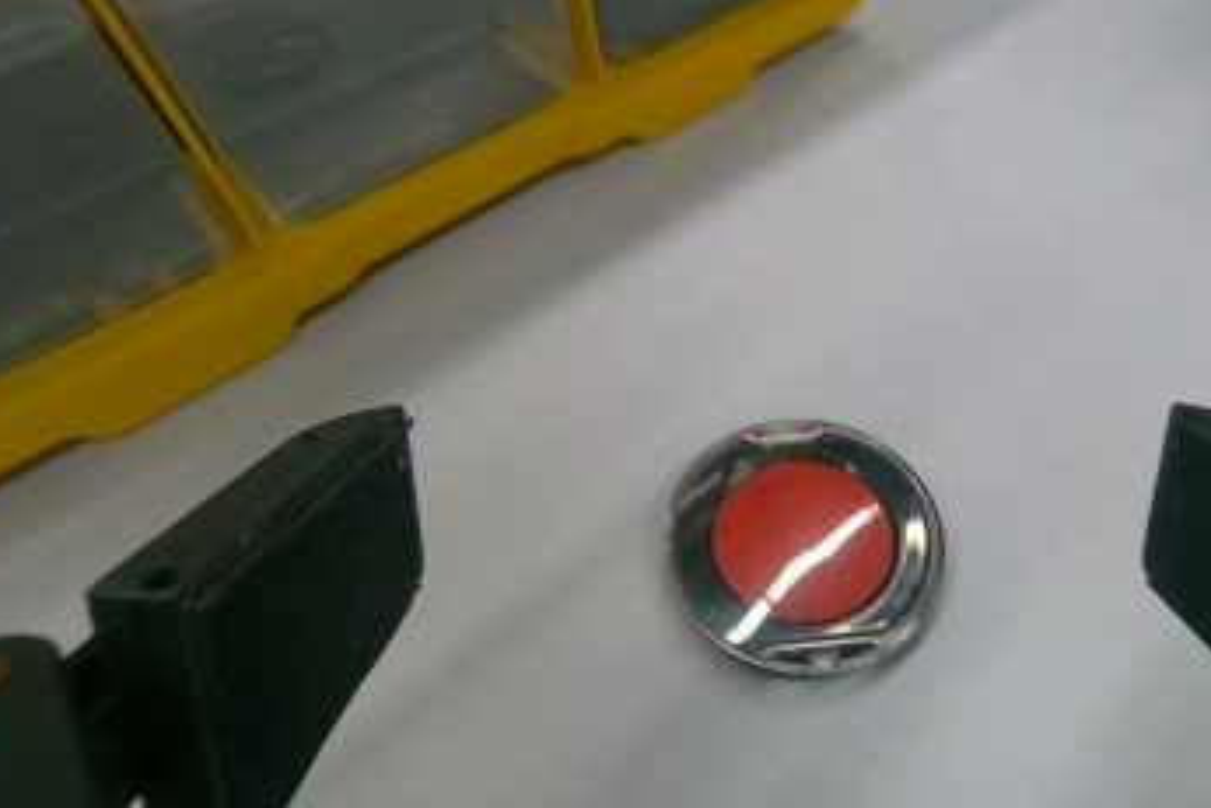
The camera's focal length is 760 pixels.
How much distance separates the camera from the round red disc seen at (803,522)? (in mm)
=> Maybe 172 mm.
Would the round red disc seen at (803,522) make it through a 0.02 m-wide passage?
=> no
